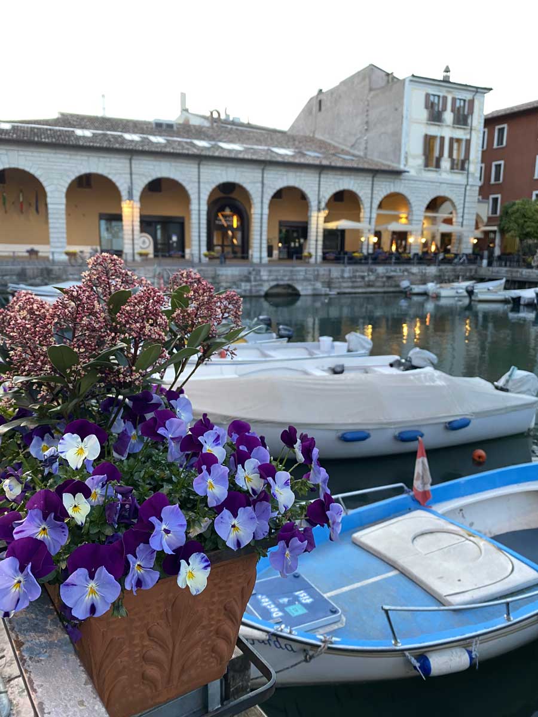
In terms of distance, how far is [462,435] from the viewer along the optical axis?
1034cm

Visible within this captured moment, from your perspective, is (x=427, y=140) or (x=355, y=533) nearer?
(x=355, y=533)

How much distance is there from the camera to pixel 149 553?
1516 millimetres

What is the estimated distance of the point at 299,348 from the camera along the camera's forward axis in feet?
49.1

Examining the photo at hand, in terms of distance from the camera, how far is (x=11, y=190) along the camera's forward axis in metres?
32.9

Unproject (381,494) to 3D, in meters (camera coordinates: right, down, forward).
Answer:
(1.73, 2.10, 8.88)

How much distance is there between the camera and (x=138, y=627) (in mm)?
1648

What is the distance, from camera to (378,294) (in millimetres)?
36469

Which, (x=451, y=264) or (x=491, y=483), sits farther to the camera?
(x=451, y=264)

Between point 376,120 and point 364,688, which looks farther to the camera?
point 376,120

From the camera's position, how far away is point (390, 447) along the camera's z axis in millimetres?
9742

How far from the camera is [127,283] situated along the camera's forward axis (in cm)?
214

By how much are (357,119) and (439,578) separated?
44.4 meters

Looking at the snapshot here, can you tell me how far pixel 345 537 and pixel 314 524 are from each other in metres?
4.40

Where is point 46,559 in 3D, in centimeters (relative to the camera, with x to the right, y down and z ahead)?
(-55, 50, 143)

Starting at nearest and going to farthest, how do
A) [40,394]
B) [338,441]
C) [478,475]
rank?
[40,394]
[478,475]
[338,441]

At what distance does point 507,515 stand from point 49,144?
29856mm

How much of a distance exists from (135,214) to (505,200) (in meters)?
29.1

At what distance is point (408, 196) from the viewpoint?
4000cm

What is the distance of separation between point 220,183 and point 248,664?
34.9m

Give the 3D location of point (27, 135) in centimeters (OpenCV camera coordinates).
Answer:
(-1250, -1155, 2969)

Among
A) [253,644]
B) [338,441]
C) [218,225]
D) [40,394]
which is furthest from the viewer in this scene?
[218,225]

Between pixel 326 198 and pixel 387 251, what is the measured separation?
7570 mm
